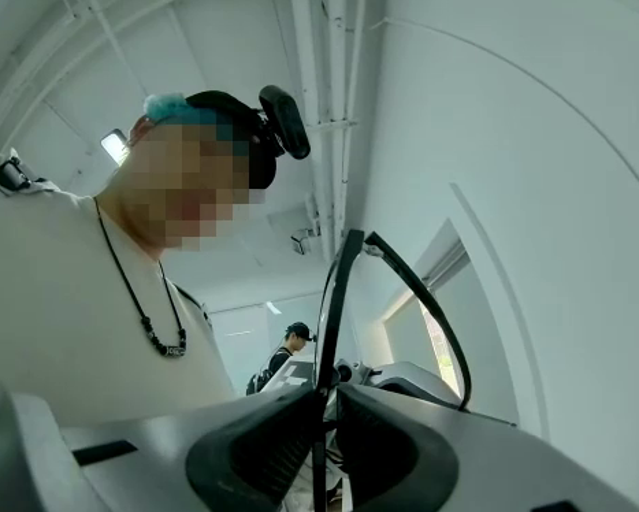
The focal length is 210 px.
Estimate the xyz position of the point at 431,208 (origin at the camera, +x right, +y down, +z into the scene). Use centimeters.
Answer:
(53.4, -23.8, 92.1)

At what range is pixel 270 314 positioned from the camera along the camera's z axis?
287.1cm

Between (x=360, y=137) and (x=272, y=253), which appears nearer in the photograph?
(x=360, y=137)

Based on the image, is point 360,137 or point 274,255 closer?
point 360,137

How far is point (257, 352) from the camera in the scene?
2.654 meters

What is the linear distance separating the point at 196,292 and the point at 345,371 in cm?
333.4

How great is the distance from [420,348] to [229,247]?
2.901 meters

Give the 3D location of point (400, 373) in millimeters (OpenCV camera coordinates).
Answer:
(73, 104, 160)

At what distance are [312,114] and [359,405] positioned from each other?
5.007 ft

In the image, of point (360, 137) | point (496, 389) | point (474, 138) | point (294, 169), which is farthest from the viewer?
point (294, 169)

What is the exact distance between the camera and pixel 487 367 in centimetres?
80.9

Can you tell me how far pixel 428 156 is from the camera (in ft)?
2.807

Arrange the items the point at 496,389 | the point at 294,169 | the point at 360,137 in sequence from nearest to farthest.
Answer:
the point at 496,389, the point at 360,137, the point at 294,169

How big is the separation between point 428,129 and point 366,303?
2402 mm

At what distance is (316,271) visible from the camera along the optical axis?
3.026 metres

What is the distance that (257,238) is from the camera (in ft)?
10.237

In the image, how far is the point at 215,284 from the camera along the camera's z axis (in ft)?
9.590

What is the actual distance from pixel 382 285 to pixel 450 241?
44.00 inches

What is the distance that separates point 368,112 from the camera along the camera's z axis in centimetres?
137.6

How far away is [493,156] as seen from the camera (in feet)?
1.638

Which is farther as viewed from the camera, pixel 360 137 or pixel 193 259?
pixel 193 259

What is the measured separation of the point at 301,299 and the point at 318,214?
4.013ft

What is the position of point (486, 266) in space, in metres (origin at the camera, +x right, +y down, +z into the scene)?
(0.567, 0.019, 0.588)
